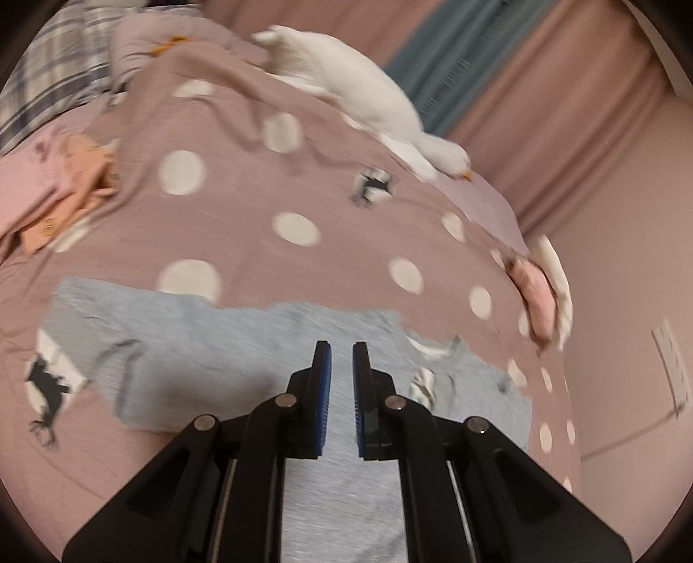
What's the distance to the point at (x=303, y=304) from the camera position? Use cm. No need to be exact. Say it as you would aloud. Thirty centimetres.
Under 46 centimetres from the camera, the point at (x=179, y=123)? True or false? True.
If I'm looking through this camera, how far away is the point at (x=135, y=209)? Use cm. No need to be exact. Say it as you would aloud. Twenty-five centimetres.
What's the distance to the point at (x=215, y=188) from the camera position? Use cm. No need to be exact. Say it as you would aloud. Thirty-four centimetres.
